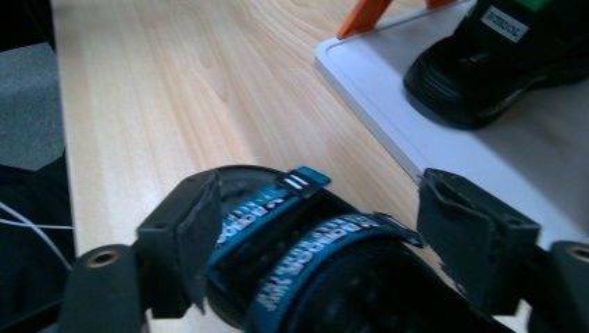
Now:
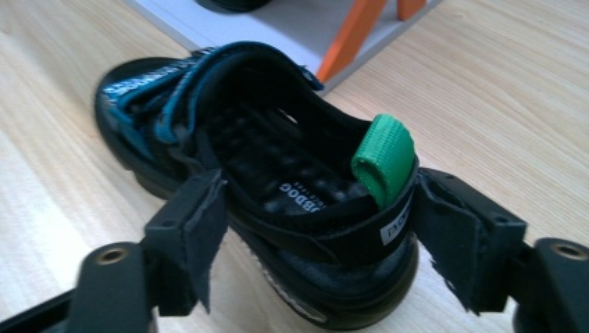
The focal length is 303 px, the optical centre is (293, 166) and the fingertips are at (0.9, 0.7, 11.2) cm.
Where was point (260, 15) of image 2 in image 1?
[485, 137]
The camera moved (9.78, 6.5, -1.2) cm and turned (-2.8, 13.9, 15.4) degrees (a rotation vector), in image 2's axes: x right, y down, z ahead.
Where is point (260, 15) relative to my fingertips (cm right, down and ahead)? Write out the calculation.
In image 1: (485, 137)
Lens distortion: small
Without the rotation = (485, 137) rotated by (2.8, -13.9, -15.4) degrees = (382, 90)
Shift in x = 382 - 260 = 122 px
Pixels from centre = 382 - 293 = 89 px
Depth = (focal length · move right - pixels from centre · move ahead) / shift = (303 · 9.78 - 89 · (-1.2)) / 122 = (2963.34 - (-106.8)) / 122 = 3070.14 / 122 = 25.2 cm
Right of the camera = (x - centre x) · depth / focal length = (260 - 293) · 25.2 / 303 = -2.7 cm
Down from the camera = (y - centre y) · depth / focal length = (15 - 166) · 25.2 / 303 = -12.6 cm
From the fingertips = (right, down, depth) - fingertips = (-2.7, -12.6, 25.2) - (0.9, 0.7, 11.2) = (-3.6, -13.3, 14.0) cm
Is that point where the fingertips would close? no
